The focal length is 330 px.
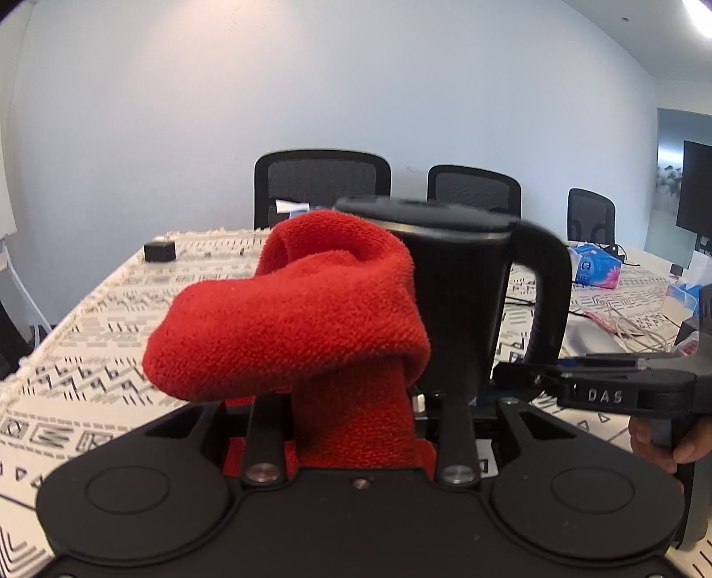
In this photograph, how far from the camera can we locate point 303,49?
1156 millimetres

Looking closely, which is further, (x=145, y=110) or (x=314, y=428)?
(x=145, y=110)

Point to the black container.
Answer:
(459, 303)

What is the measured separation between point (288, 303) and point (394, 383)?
0.033 m

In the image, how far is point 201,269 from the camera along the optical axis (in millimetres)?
551

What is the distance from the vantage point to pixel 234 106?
1191mm

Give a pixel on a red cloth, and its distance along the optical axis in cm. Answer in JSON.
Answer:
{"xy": [303, 311], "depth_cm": 7.4}

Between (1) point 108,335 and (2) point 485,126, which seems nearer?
(1) point 108,335

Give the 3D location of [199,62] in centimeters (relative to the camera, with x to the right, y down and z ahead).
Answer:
(-77.8, -105.2, 107.7)

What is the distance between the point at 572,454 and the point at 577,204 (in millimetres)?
1537

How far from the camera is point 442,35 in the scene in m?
1.193

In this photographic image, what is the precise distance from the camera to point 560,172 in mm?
1493

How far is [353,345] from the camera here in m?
0.075

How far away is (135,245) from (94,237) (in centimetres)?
27.5

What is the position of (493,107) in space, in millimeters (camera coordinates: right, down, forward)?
(547, -895, 1339)

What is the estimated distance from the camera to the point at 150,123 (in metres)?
1.115

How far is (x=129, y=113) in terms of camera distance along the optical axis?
1069mm

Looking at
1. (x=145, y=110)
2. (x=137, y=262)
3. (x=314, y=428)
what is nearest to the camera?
(x=314, y=428)

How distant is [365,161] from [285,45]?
0.830 metres
